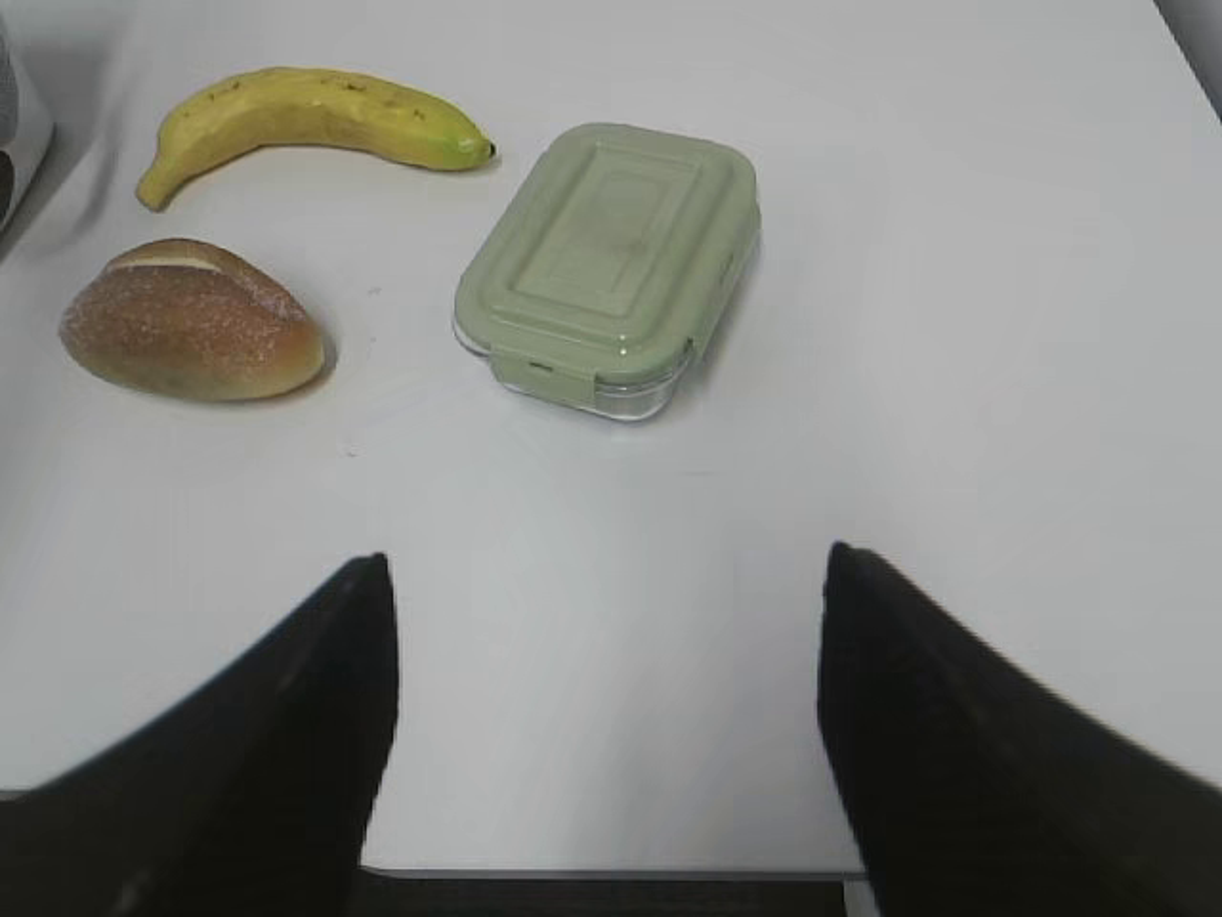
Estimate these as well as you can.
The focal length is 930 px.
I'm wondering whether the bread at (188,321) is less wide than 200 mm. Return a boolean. True
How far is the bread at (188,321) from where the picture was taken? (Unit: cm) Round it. 39 cm
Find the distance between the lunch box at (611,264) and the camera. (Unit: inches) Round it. 15 in
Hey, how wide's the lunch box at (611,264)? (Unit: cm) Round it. 11 cm
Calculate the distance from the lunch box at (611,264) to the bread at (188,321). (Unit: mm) 177 mm
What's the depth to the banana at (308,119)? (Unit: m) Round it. 0.52 m
